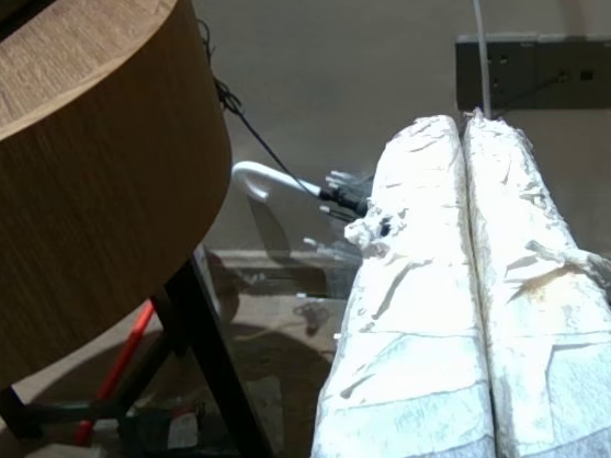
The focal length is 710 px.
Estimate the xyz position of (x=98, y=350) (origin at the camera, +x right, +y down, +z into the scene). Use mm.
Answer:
(-285, 168, 1050)

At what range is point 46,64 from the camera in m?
0.446

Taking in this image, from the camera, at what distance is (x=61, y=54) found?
1.486 ft

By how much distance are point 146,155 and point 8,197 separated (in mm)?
87

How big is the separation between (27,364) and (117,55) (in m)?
0.191

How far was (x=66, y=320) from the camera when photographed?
0.447 meters

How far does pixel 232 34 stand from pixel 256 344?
0.430 meters

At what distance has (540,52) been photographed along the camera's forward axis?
713 millimetres

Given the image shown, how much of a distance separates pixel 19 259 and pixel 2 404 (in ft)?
1.976

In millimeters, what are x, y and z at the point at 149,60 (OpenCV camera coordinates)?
(-92, -102, 434)

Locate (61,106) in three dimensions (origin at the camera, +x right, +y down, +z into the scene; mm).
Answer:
(-127, -65, 389)

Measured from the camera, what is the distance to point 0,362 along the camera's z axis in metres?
0.440

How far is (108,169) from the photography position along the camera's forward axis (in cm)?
42.5

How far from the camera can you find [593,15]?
67.7 centimetres

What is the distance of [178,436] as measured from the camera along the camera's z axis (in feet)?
2.958

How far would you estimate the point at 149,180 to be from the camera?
455 mm
